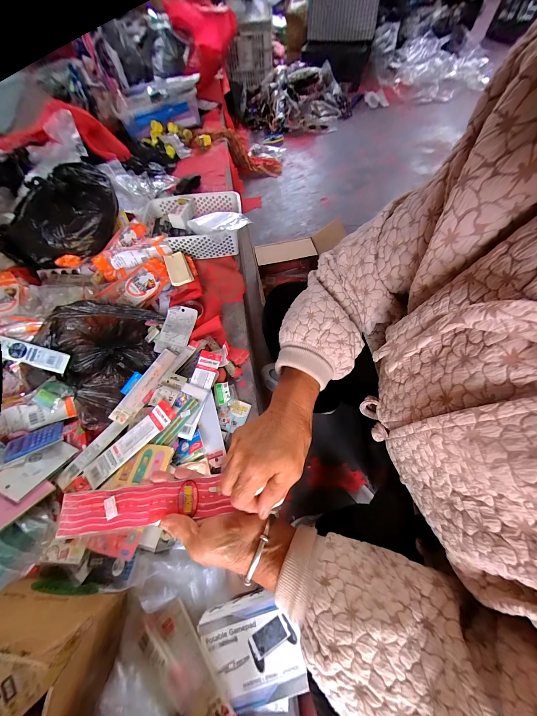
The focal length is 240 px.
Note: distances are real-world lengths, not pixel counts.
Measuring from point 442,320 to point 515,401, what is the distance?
0.052 metres

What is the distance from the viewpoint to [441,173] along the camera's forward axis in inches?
6.58

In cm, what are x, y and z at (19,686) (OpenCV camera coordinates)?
(-35.4, 46.8, 33.9)

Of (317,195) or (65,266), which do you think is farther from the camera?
(317,195)

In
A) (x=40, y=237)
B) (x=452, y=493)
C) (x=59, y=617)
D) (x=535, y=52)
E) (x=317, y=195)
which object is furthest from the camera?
(x=317, y=195)

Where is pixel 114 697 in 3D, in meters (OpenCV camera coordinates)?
(-0.232, 0.512, 0.360)

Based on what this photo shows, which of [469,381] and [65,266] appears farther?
[65,266]

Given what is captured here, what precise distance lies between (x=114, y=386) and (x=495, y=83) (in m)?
0.694

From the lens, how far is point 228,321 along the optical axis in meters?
0.673

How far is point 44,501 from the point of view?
46.8 centimetres

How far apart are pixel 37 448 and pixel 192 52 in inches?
70.73

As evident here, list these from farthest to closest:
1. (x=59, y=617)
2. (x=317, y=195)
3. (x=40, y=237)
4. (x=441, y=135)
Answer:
(x=441, y=135)
(x=317, y=195)
(x=40, y=237)
(x=59, y=617)

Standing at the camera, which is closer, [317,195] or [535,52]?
[535,52]

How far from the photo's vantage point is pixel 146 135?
3.295 ft

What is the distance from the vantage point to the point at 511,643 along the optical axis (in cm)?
15.1

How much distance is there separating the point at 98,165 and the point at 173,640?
1.321m

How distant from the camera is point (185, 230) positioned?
735mm

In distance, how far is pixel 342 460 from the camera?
26.79 inches

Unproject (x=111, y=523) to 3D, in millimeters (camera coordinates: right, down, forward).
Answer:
(-176, 185, 267)

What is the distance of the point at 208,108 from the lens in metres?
1.181

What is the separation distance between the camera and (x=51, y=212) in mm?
650

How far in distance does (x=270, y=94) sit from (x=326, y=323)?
223.1 centimetres

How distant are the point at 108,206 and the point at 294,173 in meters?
1.021
